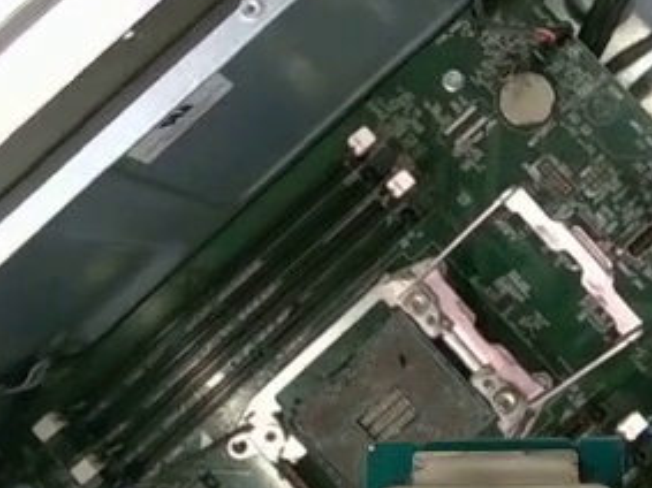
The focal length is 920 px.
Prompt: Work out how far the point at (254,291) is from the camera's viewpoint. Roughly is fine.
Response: It's about 13 in away.

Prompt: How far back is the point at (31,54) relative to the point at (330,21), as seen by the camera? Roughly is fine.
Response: Estimated 5 in.

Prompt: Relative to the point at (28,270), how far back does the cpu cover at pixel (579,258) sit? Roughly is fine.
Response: The cpu cover at pixel (579,258) is farther by 3 in.

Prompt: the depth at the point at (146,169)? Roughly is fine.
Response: That's 10 in.

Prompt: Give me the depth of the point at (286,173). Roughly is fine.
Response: Estimated at 13 in.

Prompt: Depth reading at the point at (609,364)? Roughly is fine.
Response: Depth: 13 in.

